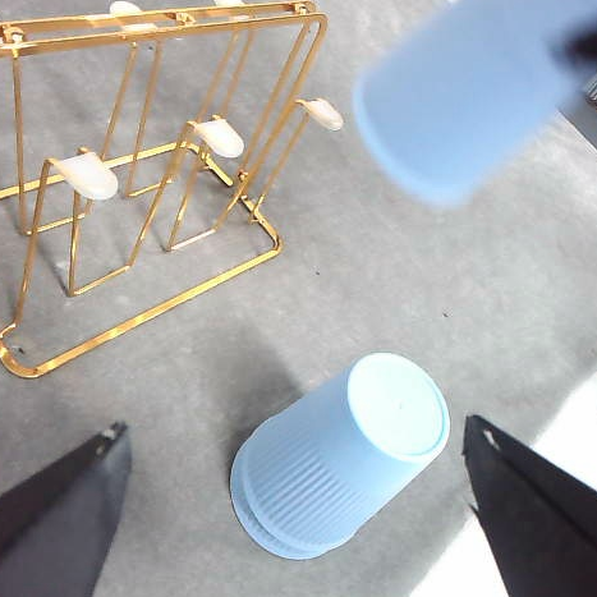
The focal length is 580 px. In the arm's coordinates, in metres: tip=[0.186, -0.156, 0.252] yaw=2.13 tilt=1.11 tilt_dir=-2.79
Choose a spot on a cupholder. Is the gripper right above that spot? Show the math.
Cupholder: pixel (92, 174)
Spot straight below the gripper: below the picture
Error right in the picture ≈ -0.066 m
Error up in the picture ≈ 0.147 m
Picture right, in the arm's axes = (cos(yaw), sin(yaw)) = (cos(2.13), sin(2.13)) = (-0.531, 0.848)
Picture up, in the arm's axes = (-sin(yaw), cos(yaw)) = (-0.848, -0.531)
Move = error right * picture right + error up * picture up = -0.066 * (-0.531, 0.848) + 0.147 * (-0.848, -0.531) = (-0.090, -0.134) m
Goal = tip + move = (0.186, -0.156) + (-0.090, -0.134) = (0.096, -0.290) m
Length of the move = sqrt((-0.090)^2 + (-0.134)^2) = 0.161 m
Lined up (within 0.02 m)? 0.161 >= 0.02, so no
